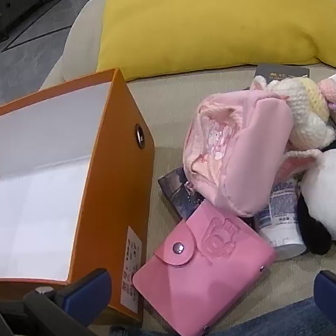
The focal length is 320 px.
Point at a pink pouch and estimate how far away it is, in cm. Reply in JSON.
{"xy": [241, 150], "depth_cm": 22.2}
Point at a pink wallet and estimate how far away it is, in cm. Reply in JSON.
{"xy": [207, 272], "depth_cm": 25.7}
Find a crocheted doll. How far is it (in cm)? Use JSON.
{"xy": [308, 108], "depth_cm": 25.9}
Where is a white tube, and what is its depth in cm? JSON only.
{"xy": [281, 217], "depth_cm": 27.7}
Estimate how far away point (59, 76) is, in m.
0.67
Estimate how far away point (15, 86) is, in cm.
168.7
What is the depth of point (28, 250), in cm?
34.1
